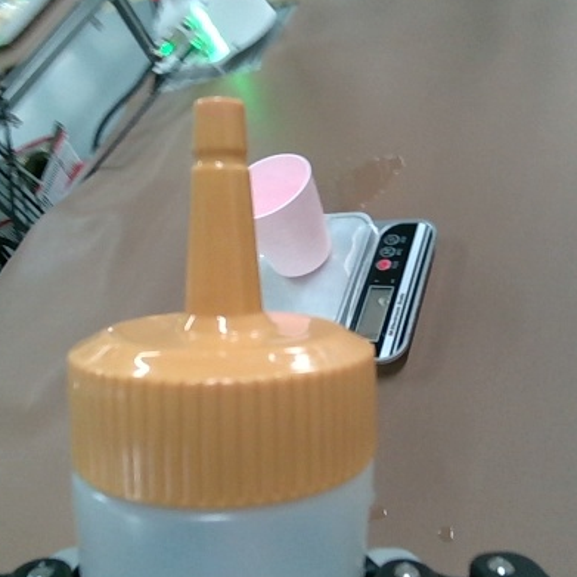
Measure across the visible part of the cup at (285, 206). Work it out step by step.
Physical size ~ 10.2 cm
Endpoints: (275, 155), (300, 275)
Size in the image = sqrt((300 - 275)**2 + (275 - 155)**2) = 123 px
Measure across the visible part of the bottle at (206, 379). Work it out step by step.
Physical size ~ 5.8 cm
Endpoints: (70, 379), (375, 379)
Size in the image = 375 - 70 = 305 px
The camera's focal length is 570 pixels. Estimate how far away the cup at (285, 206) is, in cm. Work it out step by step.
Depth = focal length * physical size / size in the image = 570 * 10.2 / 123 = 47.3 cm
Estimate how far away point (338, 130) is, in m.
0.679
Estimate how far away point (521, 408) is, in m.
0.391
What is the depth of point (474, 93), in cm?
61.7
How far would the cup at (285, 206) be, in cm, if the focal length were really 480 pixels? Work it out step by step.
Depth = focal length * physical size / size in the image = 480 * 10.2 / 123 = 39.8 cm
